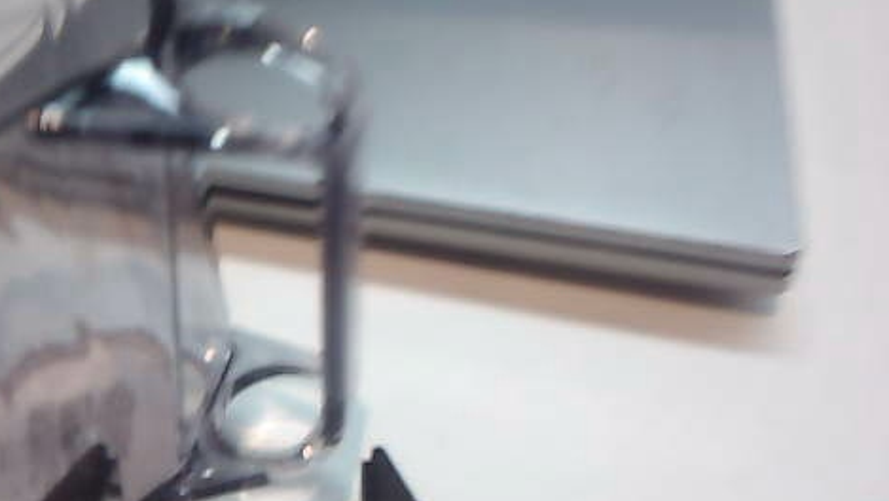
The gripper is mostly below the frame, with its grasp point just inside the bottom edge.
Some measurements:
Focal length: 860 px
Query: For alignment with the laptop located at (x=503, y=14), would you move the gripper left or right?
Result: Right.
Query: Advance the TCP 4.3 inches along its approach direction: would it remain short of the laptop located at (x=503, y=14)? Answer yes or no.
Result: Yes.
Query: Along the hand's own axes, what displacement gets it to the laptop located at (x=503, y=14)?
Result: 2.4 inches to the right; 1.0 inches down; 7.6 inches forward.
